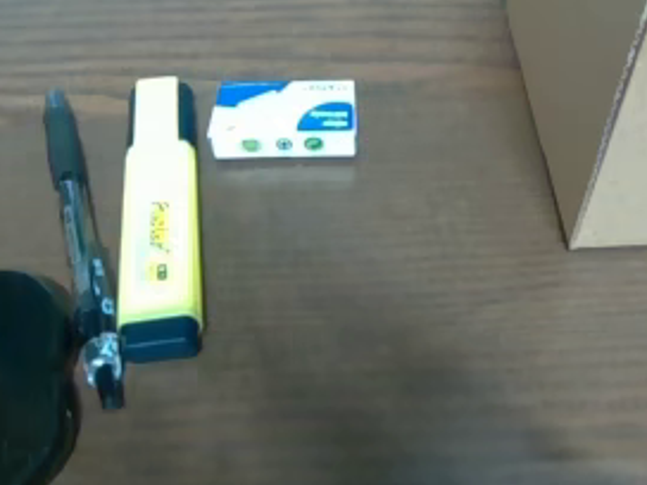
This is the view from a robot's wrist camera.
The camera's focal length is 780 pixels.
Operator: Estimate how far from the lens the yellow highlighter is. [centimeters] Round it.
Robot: 25 centimeters
